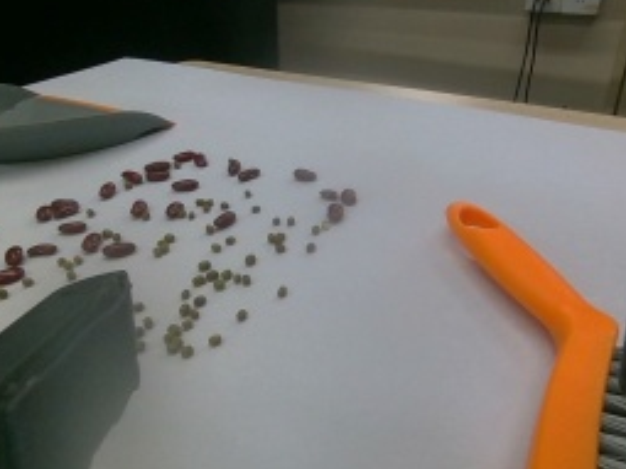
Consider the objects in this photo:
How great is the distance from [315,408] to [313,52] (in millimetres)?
1725

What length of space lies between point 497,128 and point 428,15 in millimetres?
1243

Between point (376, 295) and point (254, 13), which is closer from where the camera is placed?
point (376, 295)

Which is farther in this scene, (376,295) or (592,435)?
(376,295)

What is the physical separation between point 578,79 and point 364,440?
1442 millimetres

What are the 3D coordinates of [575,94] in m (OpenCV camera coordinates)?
(0.682, -0.363, 1.376)

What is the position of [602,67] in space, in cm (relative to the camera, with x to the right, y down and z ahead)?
(72.2, -41.5, 131.9)

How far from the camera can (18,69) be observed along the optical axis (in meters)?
0.866

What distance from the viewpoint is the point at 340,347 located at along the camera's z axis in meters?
0.202

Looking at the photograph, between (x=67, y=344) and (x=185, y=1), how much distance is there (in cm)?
118.6

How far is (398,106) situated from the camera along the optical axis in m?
0.461

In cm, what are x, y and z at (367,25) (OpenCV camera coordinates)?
(16.4, -62.7, 162.6)

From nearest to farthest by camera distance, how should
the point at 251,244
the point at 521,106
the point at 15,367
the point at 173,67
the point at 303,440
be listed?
the point at 15,367
the point at 303,440
the point at 251,244
the point at 521,106
the point at 173,67

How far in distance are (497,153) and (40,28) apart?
0.814 m

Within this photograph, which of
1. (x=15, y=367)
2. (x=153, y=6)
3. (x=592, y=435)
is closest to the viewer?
(x=15, y=367)

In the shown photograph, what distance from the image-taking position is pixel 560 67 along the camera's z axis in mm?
1368

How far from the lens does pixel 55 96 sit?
55.1 cm

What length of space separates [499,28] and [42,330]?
154.5cm

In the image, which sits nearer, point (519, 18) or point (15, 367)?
point (15, 367)

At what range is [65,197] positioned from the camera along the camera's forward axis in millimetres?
335

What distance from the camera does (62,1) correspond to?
2.966 feet

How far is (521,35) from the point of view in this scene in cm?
138.5

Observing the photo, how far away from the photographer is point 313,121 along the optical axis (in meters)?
0.438
